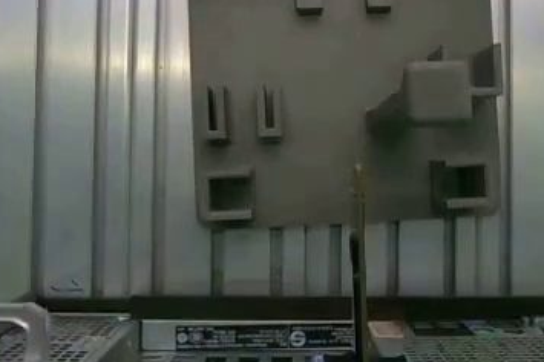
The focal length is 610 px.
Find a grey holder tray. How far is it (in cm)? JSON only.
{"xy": [340, 26], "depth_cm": 41.1}
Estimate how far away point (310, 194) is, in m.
0.407
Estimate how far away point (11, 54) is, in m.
0.404
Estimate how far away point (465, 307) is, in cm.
39.8
